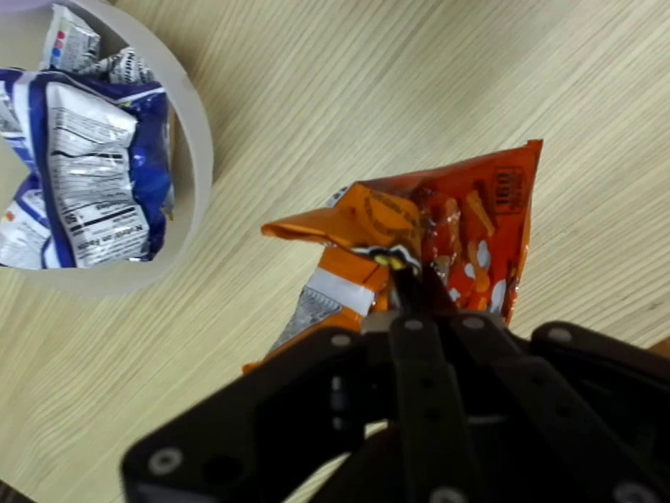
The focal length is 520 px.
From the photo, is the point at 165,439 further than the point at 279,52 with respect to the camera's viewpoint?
No

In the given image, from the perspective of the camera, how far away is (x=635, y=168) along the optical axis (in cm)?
33.3

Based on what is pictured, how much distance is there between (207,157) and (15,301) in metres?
0.333

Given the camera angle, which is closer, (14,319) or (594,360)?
(594,360)

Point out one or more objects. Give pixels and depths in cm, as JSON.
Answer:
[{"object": "bowl", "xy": [203, 160], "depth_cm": 30.7}]

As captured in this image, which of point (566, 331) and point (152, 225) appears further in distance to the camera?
point (152, 225)

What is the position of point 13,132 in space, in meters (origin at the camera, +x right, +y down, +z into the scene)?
(-0.195, -0.072, 0.311)

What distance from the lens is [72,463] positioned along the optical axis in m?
0.637

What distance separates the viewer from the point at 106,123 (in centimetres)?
30.4

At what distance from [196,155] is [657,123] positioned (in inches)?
10.74

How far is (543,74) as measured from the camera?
12.48 inches

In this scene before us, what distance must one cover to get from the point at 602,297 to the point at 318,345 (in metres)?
0.329

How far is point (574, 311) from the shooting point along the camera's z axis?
15.45 inches

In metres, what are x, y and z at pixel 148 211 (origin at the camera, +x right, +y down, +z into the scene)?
(-0.122, -0.026, 0.339)

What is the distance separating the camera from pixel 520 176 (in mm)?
183

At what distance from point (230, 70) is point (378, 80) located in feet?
0.332

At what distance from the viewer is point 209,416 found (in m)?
0.095

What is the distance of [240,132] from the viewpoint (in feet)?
1.229
